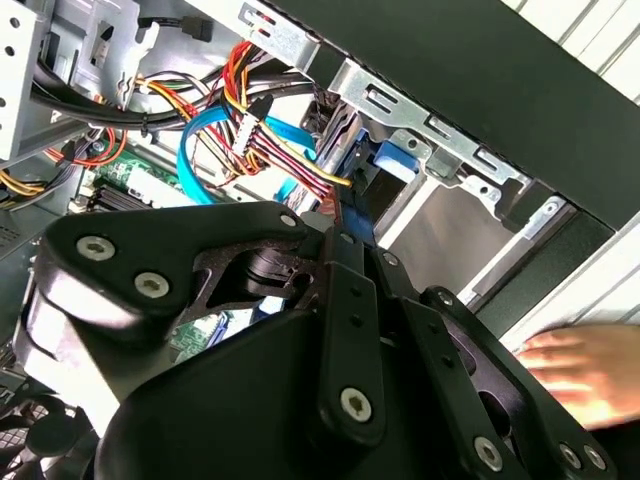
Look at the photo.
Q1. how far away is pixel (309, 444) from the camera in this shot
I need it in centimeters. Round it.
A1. Approx. 6 cm.

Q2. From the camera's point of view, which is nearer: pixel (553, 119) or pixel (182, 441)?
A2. Pixel (182, 441).

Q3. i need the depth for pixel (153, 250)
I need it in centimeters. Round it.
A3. Approx. 8 cm.

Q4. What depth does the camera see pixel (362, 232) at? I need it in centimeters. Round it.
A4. Approx. 14 cm.

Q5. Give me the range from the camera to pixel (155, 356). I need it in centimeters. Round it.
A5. Approx. 7 cm.

